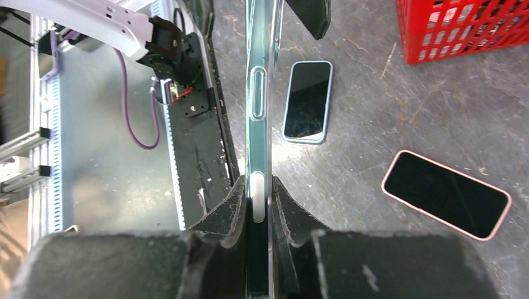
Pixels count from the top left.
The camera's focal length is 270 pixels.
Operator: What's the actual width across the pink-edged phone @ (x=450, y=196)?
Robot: 76 millimeters.
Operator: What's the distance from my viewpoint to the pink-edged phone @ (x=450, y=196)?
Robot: 381 millimeters.
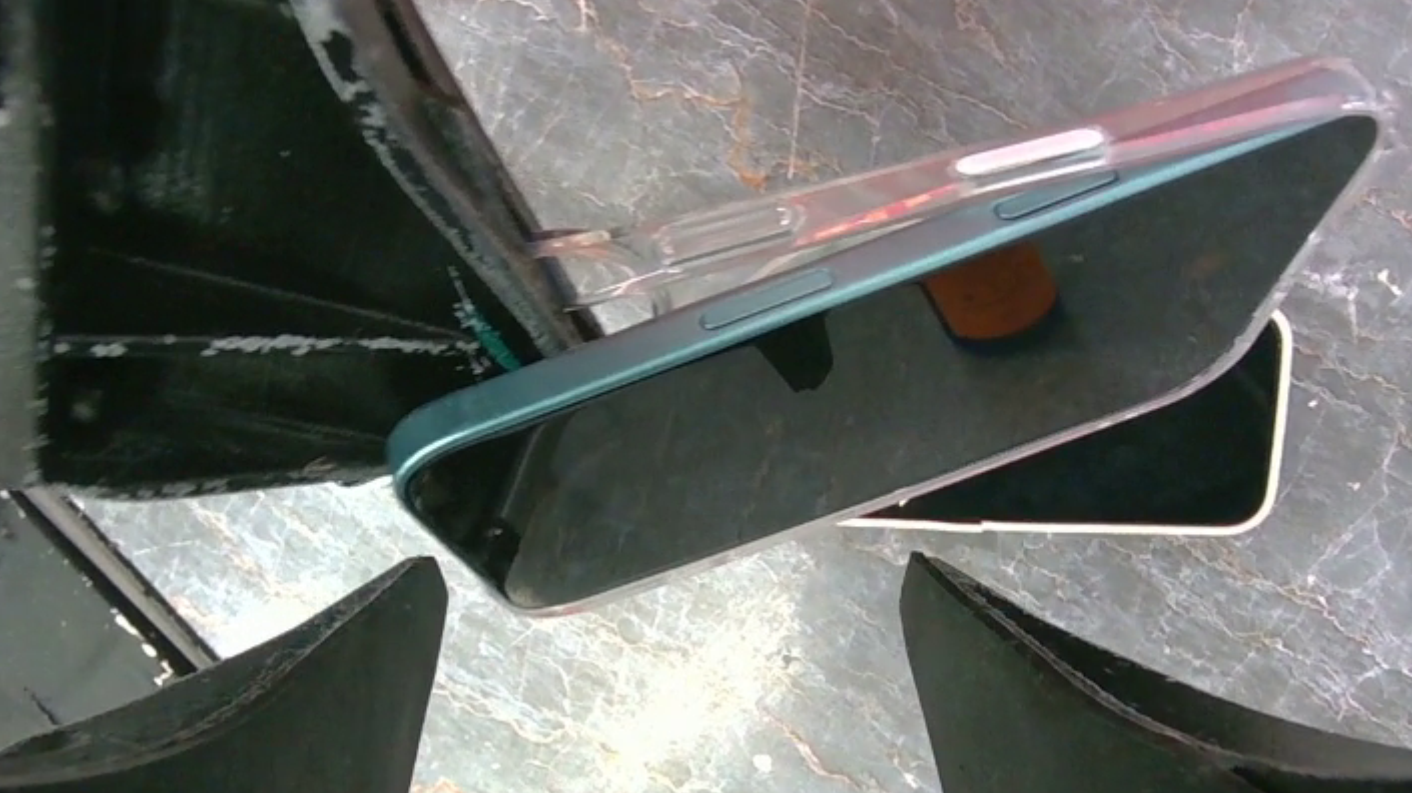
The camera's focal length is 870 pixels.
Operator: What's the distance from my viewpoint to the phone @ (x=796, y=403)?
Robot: 120 millimeters.
